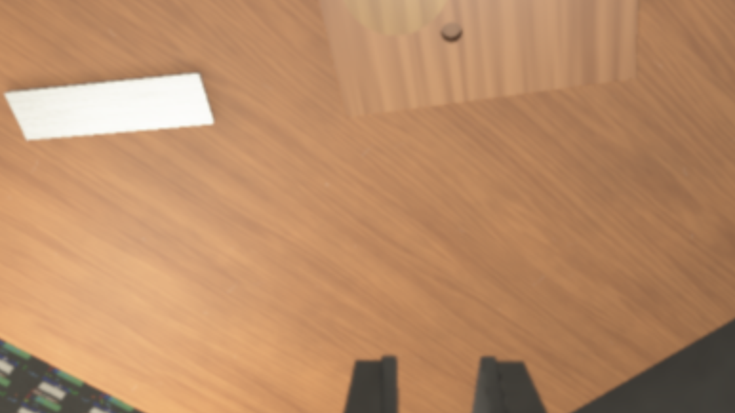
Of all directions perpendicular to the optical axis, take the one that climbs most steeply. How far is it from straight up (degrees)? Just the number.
54
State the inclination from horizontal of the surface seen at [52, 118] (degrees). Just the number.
0
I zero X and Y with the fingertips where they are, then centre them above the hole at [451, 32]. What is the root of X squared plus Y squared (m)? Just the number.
0.02
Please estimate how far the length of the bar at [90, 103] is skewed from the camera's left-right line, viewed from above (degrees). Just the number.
8
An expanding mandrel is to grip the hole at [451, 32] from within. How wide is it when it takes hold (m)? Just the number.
0.01
